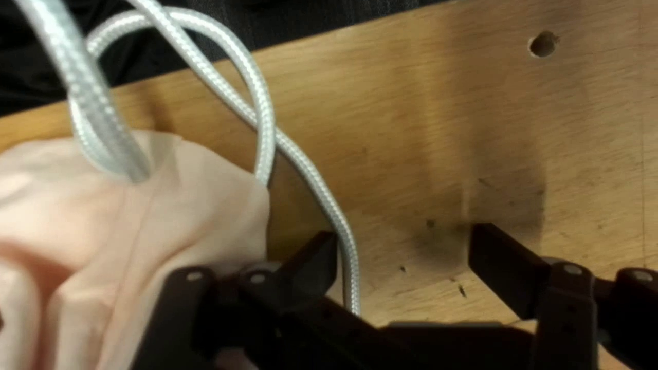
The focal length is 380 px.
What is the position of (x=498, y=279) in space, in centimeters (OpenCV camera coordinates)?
(6.1, 3.3, 13.6)

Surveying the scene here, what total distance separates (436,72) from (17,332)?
159 mm

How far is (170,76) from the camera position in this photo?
13.2 cm

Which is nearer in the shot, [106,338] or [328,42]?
[106,338]

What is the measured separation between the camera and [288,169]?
145mm

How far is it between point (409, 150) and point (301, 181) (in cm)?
4.5

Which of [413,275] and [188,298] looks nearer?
[188,298]

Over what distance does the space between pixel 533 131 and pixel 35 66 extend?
0.189m

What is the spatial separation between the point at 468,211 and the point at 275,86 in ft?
0.308

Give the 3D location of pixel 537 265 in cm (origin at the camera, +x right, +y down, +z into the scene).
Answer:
(6.6, 2.5, 12.1)

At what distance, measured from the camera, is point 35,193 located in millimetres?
121

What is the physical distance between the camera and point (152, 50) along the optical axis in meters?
0.132

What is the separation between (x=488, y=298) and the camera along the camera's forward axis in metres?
0.171

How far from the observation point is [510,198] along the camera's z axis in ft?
0.525

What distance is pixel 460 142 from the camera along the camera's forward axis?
0.495 ft

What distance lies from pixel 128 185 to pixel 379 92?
0.094 meters

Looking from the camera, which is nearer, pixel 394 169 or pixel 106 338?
pixel 106 338

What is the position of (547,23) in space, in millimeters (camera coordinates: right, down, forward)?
(83, -63, 144)

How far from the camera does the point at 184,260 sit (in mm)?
116

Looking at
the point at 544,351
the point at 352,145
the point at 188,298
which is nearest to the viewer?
the point at 544,351

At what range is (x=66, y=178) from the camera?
12.4cm

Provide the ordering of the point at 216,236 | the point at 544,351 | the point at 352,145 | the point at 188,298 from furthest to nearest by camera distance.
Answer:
the point at 352,145 → the point at 216,236 → the point at 188,298 → the point at 544,351
